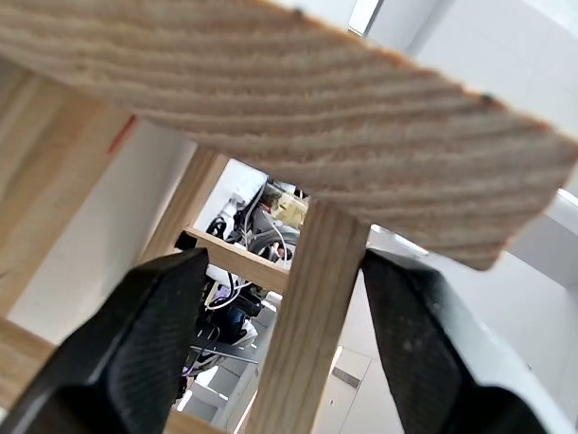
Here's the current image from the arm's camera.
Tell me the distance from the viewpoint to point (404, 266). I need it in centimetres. 7.7
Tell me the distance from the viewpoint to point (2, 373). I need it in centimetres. 8.6
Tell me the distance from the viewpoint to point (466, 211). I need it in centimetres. 6.4
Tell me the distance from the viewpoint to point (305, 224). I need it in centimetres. 8.8
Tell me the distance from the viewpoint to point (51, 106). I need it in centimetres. 8.5
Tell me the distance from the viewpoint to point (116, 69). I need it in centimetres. 6.5
